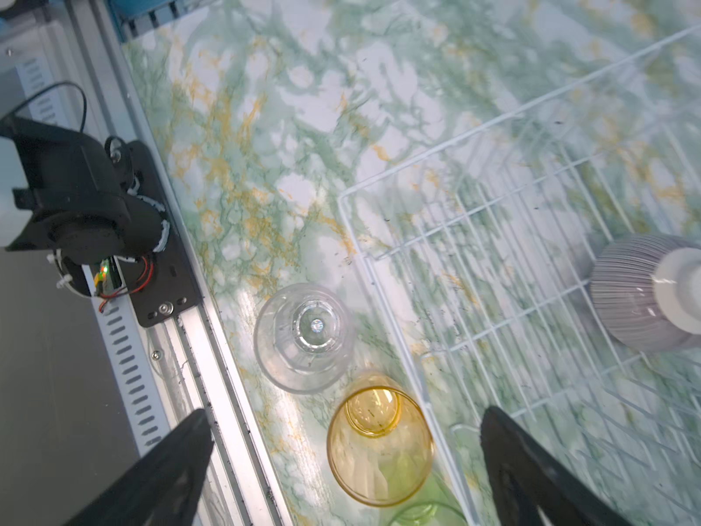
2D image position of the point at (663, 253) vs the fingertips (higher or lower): Higher.
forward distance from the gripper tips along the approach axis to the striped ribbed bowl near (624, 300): 15.8 cm.
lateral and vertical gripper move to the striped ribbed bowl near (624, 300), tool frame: 25.7 cm to the right / 6.8 cm down.
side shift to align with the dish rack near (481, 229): 15.9 cm to the right.
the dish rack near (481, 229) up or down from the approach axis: Down.
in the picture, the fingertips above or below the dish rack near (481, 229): Below.
